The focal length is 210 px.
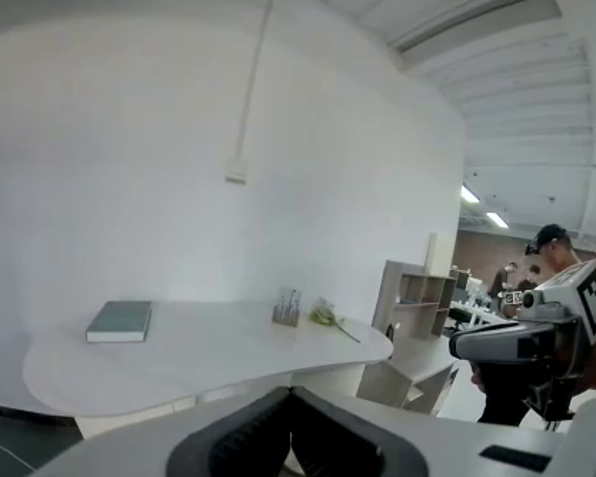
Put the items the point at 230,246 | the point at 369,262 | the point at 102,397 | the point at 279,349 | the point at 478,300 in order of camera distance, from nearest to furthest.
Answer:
1. the point at 102,397
2. the point at 279,349
3. the point at 230,246
4. the point at 369,262
5. the point at 478,300

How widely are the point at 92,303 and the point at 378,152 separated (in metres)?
1.692

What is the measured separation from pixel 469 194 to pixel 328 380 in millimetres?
3541

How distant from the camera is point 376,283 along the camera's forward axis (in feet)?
4.422

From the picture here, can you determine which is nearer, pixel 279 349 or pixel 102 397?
pixel 102 397

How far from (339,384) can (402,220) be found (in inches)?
45.38

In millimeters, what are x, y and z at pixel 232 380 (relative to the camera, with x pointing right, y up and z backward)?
(-151, -321, -409)

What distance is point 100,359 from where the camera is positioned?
354mm

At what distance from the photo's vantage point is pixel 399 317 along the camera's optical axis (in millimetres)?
1449

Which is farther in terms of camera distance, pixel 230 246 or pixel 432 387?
pixel 432 387

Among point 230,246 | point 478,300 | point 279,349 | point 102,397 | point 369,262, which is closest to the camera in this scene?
point 102,397

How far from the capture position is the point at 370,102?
1287 millimetres

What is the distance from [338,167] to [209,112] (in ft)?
2.253

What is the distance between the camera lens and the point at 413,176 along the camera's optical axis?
1.466 m

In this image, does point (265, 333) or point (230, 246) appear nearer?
point (265, 333)

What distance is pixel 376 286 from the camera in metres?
1.350

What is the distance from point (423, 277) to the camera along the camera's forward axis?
4.667 feet

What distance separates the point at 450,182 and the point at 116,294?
243.7 centimetres

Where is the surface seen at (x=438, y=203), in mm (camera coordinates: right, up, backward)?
(1123, 318, -1614)

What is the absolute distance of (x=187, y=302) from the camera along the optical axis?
84.1cm

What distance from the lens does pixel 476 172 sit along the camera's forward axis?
281.6cm

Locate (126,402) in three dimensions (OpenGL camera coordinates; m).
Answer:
(-0.332, -0.297, -0.265)

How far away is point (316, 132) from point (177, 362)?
3.819 feet
